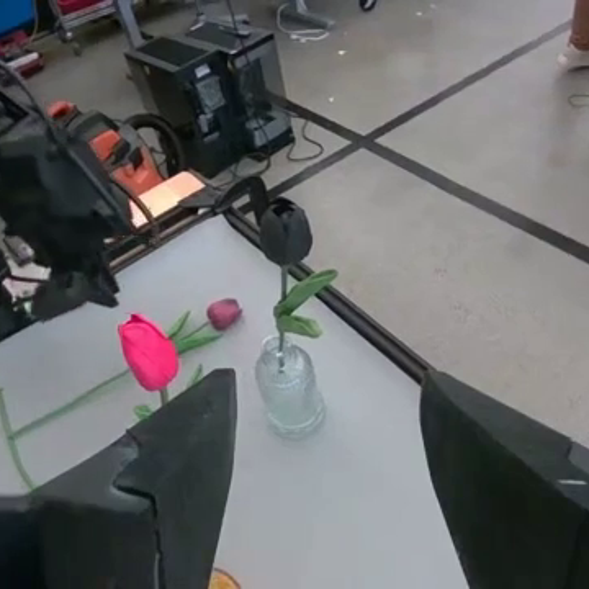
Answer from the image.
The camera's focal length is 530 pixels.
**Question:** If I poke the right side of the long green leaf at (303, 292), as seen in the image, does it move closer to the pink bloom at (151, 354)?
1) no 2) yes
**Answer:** 2)

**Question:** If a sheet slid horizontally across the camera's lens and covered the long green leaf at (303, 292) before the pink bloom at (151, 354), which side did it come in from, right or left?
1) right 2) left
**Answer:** 1)

